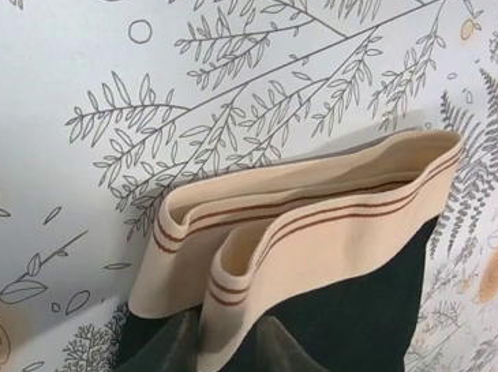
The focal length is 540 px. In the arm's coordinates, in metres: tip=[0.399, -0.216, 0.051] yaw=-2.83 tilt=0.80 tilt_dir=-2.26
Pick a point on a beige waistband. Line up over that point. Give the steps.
Beige waistband: pixel (246, 241)
Spot straight below the gripper: (219, 321)
Error right in the picture ≈ 0.016 m
Error up in the picture ≈ 0.018 m
Picture right, in the arm's axes = (cos(yaw), sin(yaw)) = (cos(-2.83), sin(-2.83)) = (-0.952, -0.307)
Picture up, in the arm's axes = (-sin(yaw), cos(yaw)) = (0.307, -0.952)
Move = error right × picture right + error up × picture up = 0.016 × (-0.952, -0.307) + 0.018 × (0.307, -0.952) = (-0.010, -0.022) m
New position = tip + move = (0.399, -0.216) + (-0.010, -0.022) = (0.389, -0.238) m
Distance to move = √((-0.010)² + (-0.022)²) = 0.024 m
Already lined up (within 0.02 m)? 0.024 ≥ 0.02, so no
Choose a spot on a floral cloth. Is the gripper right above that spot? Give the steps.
Floral cloth: pixel (12, 91)
Spot straight below the gripper: (219, 321)
Error right in the picture ≈ -0.037 m
Error up in the picture ≈ 0.064 m
Picture right, in the arm's axes = (cos(yaw), sin(yaw)) = (cos(-2.83), sin(-2.83)) = (-0.952, -0.307)
Picture up, in the arm's axes = (-sin(yaw), cos(yaw)) = (0.307, -0.952)
Move = error right × picture right + error up × picture up = -0.037 × (-0.952, -0.307) + 0.064 × (0.307, -0.952) = (0.055, -0.050) m
New position = tip + move = (0.399, -0.216) + (0.055, -0.050) = (0.454, -0.266) m
Distance to move = √(0.055² + (-0.050)²) = 0.074 m
Lined up (within 0.02 m)? 0.074 ≥ 0.02, so no
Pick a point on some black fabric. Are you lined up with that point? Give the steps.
Black fabric: pixel (355, 323)
Spot straight below the gripper: (219, 321)
Error right in the picture ≈ 0.093 m
Error up in the picture ≈ -0.050 m
Picture right, in the arm's axes = (cos(yaw), sin(yaw)) = (cos(-2.83), sin(-2.83)) = (-0.952, -0.307)
Picture up, in the arm's axes = (-sin(yaw), cos(yaw)) = (0.307, -0.952)
Move = error right × picture right + error up × picture up = 0.093 × (-0.952, -0.307) + (-0.050) × (0.307, -0.952) = (-0.104, 0.019) m
New position = tip + move = (0.399, -0.216) + (-0.104, 0.019) = (0.295, -0.197) m
Distance to move = √((-0.104)² + 0.019²) = 0.106 m
Lined up (within 0.02 m)? 0.106 ≥ 0.02, so no
